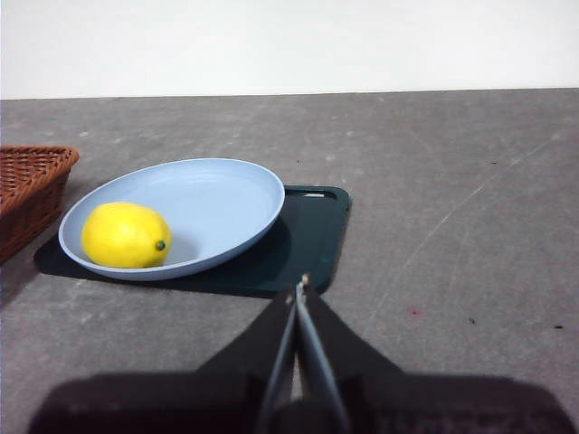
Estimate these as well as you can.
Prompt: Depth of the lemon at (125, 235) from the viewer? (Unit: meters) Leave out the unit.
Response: 0.301

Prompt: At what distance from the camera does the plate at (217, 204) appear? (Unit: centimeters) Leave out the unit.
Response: 41.2

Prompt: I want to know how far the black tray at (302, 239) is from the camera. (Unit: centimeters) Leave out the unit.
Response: 36.1

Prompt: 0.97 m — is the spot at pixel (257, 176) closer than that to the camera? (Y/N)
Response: Y.

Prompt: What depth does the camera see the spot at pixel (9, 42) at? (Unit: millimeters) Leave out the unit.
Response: 805

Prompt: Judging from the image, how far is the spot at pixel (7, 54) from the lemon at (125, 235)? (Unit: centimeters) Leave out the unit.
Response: 76.9

